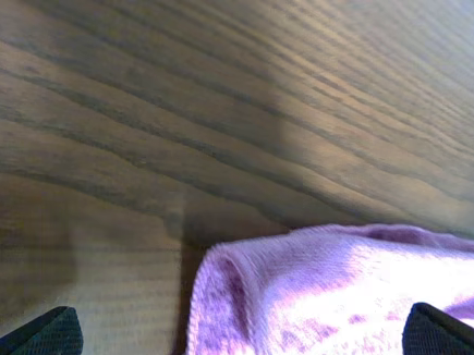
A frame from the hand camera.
The along-axis distance from the fingertips to the purple cloth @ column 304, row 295 works out to 1.6 in.
To grasp the purple cloth, the jaws have to slide right.
